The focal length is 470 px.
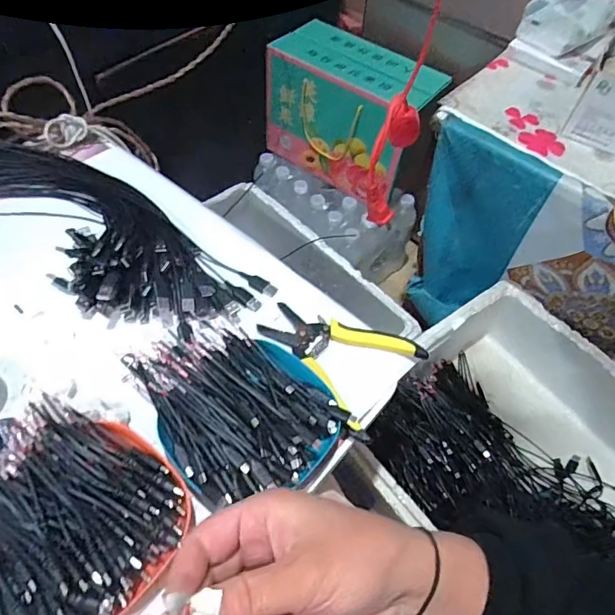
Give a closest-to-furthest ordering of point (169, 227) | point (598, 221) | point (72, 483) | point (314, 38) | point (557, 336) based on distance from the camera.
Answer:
point (72, 483) → point (169, 227) → point (598, 221) → point (557, 336) → point (314, 38)

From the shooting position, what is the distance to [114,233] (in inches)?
20.09

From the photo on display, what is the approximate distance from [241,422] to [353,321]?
0.556ft

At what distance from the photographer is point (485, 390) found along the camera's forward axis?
0.874 metres

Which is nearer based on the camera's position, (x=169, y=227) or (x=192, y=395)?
(x=192, y=395)

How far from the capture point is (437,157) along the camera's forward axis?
0.722 meters

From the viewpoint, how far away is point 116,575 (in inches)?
12.68

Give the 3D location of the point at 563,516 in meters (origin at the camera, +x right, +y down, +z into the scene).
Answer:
(0.385, 0.314, 0.706)

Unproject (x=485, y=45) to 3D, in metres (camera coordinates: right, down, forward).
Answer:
(0.306, -0.449, 0.806)

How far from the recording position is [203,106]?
101.1cm

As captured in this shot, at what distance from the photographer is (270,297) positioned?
51.0cm

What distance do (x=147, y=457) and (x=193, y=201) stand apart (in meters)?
0.329

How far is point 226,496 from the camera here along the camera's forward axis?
363mm

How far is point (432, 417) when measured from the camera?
69.2 centimetres

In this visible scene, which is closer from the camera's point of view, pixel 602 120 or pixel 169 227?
pixel 169 227

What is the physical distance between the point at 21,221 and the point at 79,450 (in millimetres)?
317

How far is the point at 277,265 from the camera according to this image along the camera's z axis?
1.778 feet

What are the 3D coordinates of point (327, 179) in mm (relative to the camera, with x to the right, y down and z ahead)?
(43, -279, 1026)

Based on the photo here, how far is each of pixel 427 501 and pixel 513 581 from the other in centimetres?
14.0

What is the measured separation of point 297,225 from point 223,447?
64.2cm

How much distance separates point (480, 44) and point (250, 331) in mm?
681

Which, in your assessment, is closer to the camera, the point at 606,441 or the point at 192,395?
the point at 192,395

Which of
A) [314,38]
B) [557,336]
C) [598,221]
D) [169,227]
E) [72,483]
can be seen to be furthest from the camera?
[314,38]
